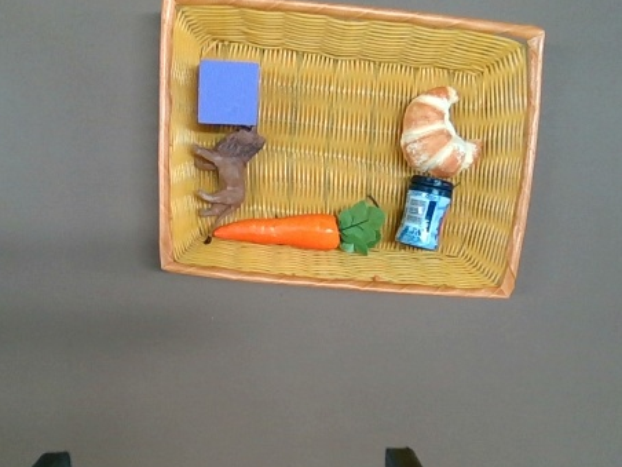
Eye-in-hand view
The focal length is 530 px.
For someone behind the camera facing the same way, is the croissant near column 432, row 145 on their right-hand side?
yes
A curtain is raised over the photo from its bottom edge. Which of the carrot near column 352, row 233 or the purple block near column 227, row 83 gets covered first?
the carrot
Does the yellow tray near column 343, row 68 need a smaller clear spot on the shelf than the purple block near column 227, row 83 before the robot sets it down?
no
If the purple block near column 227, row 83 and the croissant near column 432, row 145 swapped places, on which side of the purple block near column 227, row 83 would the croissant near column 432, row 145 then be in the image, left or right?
left
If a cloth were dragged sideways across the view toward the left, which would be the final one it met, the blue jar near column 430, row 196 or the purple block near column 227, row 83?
the purple block
